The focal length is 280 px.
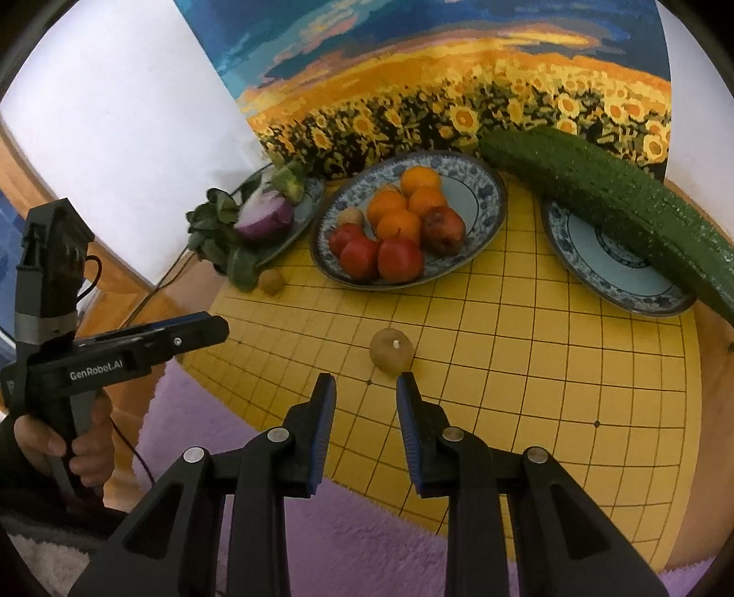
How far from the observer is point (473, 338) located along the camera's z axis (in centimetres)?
16.5

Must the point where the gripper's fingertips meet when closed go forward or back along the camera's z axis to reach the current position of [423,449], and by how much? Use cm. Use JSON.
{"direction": "back", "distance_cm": 5.4}

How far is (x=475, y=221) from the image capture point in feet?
0.667

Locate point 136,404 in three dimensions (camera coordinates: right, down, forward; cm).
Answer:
(-32.4, 13.5, 27.9)

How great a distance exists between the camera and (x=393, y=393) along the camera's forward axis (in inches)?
6.57

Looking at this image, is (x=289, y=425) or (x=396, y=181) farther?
(x=396, y=181)

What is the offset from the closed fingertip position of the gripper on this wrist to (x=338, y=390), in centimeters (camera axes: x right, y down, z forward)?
(-2.1, 1.9, 5.4)

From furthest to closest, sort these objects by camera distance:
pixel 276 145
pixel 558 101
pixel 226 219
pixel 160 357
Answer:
pixel 276 145 → pixel 226 219 → pixel 558 101 → pixel 160 357

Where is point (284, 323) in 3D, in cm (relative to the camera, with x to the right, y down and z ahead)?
(-7.2, 1.4, 23.7)

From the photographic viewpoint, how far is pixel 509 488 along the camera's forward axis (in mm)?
63

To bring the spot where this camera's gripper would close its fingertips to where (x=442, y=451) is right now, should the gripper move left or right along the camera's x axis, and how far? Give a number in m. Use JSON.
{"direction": "right", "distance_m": 0.021}

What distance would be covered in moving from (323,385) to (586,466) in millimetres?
143

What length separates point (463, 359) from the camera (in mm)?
161

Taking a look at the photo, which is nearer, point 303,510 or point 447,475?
point 447,475

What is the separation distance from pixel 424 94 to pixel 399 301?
0.658 ft

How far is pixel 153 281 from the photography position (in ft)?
1.548

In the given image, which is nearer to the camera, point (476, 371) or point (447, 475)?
point (447, 475)

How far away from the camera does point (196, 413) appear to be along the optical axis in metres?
0.216

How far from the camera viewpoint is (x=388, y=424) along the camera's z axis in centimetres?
15.7

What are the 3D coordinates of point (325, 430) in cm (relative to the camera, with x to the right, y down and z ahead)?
(-1.4, 4.1, 8.9)

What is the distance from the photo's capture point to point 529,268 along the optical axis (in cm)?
17.1

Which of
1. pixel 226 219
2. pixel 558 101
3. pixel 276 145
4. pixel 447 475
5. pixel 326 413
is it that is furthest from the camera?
pixel 276 145

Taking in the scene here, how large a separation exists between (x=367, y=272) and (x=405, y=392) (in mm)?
104

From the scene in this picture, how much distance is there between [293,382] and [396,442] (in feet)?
0.296

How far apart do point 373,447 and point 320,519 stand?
0.057 meters

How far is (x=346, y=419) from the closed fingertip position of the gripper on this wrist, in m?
0.055

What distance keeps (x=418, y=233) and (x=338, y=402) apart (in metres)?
0.127
